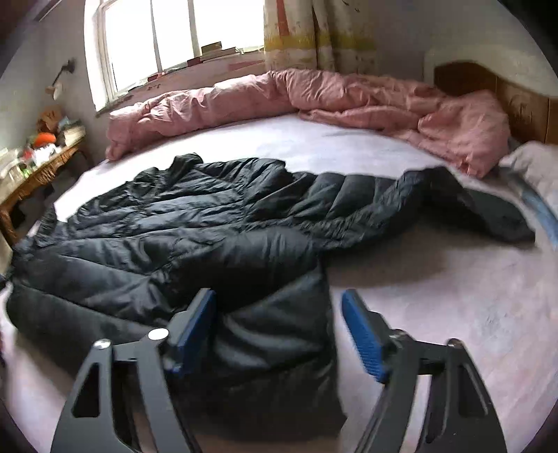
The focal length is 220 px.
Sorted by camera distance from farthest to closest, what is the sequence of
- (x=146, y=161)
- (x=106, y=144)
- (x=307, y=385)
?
1. (x=106, y=144)
2. (x=146, y=161)
3. (x=307, y=385)

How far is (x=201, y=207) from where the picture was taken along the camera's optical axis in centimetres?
29.2

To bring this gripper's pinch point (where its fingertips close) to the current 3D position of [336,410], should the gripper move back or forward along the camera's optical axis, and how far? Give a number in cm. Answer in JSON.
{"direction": "back", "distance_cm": 2.5}

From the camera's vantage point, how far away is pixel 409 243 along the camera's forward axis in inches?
8.47

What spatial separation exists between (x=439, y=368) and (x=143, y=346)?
0.113m

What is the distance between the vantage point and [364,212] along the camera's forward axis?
20.1 centimetres

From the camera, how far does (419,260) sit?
0.640 feet

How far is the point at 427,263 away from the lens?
19.0 centimetres

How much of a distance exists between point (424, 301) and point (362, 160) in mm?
318

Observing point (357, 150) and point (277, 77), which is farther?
point (277, 77)

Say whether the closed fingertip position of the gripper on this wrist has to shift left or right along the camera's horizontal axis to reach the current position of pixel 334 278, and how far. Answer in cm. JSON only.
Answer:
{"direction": "right", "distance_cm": 5.1}

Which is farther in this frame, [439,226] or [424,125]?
[424,125]

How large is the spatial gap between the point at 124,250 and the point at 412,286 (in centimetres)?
32.5

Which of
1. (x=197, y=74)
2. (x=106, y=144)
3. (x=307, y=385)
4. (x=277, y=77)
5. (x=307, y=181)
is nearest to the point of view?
(x=307, y=385)

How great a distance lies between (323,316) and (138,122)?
3.395 ft

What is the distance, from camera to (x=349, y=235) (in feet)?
0.643

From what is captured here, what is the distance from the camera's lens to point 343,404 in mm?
108

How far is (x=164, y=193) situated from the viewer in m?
0.347

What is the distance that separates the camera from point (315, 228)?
0.211 m

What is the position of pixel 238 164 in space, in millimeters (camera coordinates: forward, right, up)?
(357, -70, 123)

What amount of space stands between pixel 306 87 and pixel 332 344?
0.823 meters

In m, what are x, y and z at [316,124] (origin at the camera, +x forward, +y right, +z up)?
(0.637, 0.125, 0.368)

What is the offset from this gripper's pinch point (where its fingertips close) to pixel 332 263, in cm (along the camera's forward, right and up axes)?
(7.9, 5.2, 0.9)

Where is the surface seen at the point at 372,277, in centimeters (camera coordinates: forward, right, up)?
(19.0, 8.9, -3.9)

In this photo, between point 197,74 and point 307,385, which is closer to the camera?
point 307,385

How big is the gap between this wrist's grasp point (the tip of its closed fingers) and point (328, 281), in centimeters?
7.7

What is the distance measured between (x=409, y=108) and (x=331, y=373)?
691 millimetres
